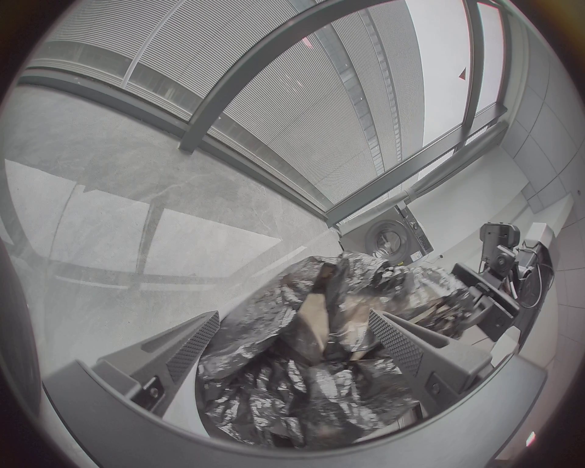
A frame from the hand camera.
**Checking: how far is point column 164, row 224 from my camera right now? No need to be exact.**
14 in.

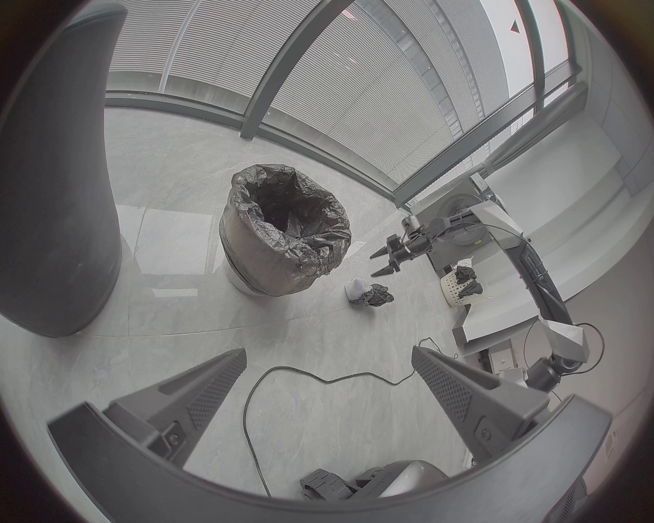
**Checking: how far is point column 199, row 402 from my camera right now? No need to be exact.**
2 in.

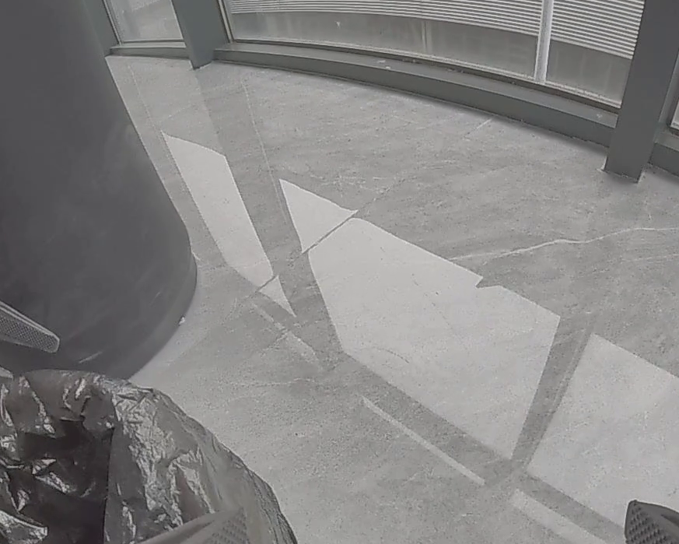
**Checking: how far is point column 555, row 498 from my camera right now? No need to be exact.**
11 in.

